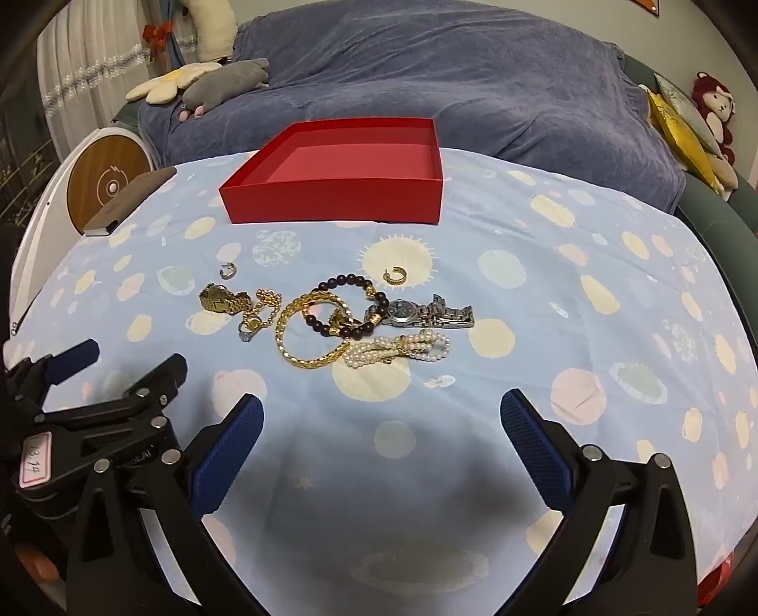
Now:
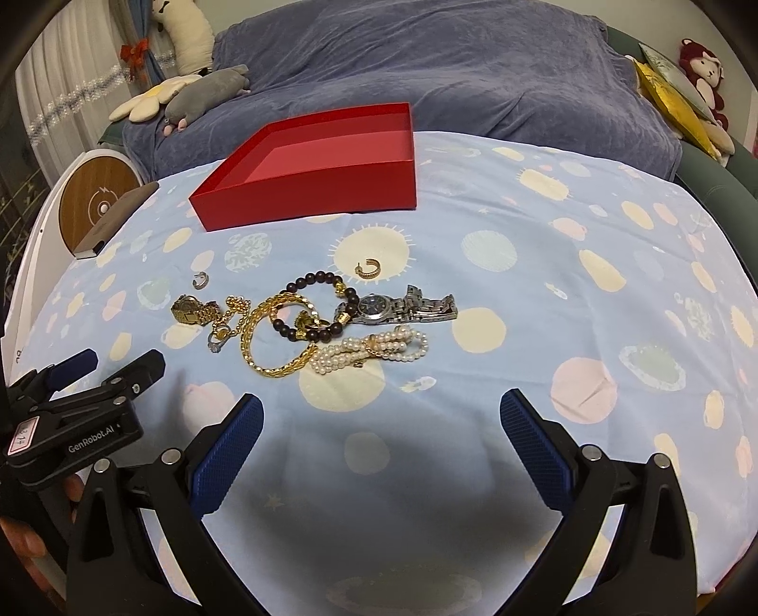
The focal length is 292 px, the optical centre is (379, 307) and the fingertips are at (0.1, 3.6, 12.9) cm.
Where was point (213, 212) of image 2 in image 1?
[241, 206]
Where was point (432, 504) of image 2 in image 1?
[448, 487]
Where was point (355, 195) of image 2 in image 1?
[382, 206]
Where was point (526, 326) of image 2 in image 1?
[531, 338]
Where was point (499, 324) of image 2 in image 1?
[509, 334]
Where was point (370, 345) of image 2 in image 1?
[401, 344]
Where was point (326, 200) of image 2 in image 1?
[354, 207]
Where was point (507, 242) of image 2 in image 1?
[517, 263]
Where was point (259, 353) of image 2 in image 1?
[292, 345]
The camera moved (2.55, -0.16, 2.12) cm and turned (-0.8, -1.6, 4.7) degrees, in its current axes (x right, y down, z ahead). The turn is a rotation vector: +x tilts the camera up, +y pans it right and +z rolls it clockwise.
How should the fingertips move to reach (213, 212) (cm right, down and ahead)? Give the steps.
In image 1: (241, 206)
Lens distortion: too large to triangulate
Depth ≈ 26.7 cm
Right of the camera ≈ -17.9 cm
Down from the camera ≈ -10.2 cm
From the fingertips = (right, down, depth) − fingertips = (-17.9, -10.2, 26.7) − (0.1, 3.6, 12.9) = (-18.0, -13.8, 13.8) cm
If I closed now, would that point be between the fingertips? no
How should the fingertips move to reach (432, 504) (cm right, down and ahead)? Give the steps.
In image 1: (448, 487)
Lens distortion: too large to triangulate
Depth ≈ 11.5 cm
Right of the camera ≈ 2.6 cm
Down from the camera ≈ 9.4 cm
From the fingertips = (right, down, depth) − fingertips = (2.6, 9.4, 11.5) − (0.1, 3.6, 12.9) = (2.5, 5.8, -1.4) cm
If I closed now, would that point be between the fingertips? no
